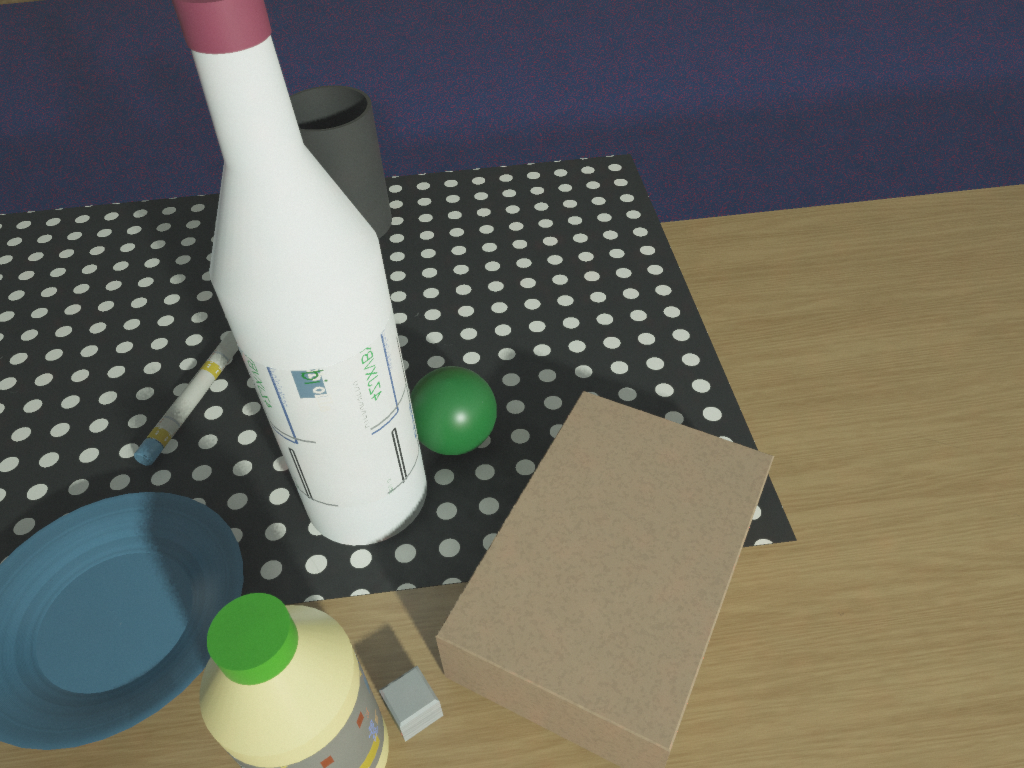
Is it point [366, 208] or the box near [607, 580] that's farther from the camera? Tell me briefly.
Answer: Point [366, 208] is the more distant one.
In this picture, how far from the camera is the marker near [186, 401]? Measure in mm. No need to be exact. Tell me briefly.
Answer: It's 527 mm away.
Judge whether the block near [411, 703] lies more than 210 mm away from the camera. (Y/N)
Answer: Y.
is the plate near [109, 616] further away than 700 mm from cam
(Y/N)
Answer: N.
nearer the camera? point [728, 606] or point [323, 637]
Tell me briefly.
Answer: Pretty sure it's point [323, 637].
